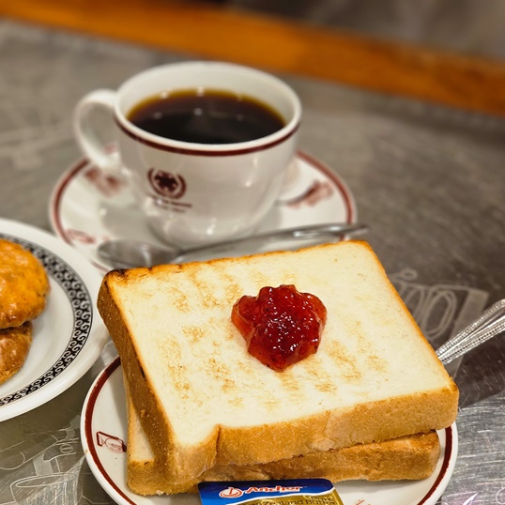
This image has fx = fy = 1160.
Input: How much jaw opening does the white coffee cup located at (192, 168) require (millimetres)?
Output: 87 millimetres.
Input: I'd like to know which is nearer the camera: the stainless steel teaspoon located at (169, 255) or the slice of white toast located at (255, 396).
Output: The slice of white toast.
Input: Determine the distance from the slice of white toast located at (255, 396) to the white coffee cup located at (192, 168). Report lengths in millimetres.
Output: 131 millimetres.
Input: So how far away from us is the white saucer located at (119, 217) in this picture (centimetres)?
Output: 58.6 centimetres.
